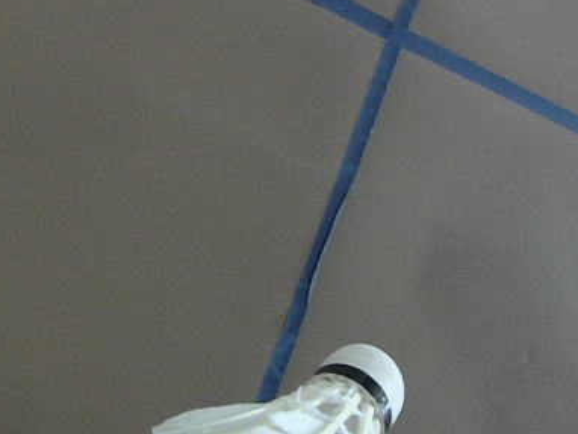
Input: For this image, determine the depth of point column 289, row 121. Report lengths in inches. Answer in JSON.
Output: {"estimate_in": 13.8}
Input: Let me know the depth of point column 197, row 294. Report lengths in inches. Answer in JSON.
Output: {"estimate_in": 13.4}
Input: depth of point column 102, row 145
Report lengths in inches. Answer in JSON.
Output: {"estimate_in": 12.8}
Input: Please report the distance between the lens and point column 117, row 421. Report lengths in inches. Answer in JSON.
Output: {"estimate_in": 13.1}
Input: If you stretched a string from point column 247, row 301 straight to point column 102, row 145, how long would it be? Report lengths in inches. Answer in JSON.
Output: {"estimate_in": 3.9}
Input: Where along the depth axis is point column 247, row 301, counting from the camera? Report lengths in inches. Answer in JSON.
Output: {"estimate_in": 13.7}
